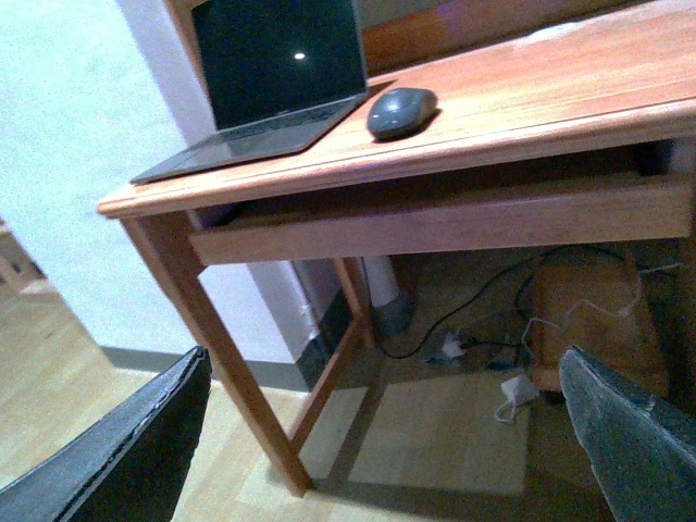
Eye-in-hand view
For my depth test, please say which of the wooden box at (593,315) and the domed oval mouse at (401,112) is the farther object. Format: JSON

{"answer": "wooden box"}

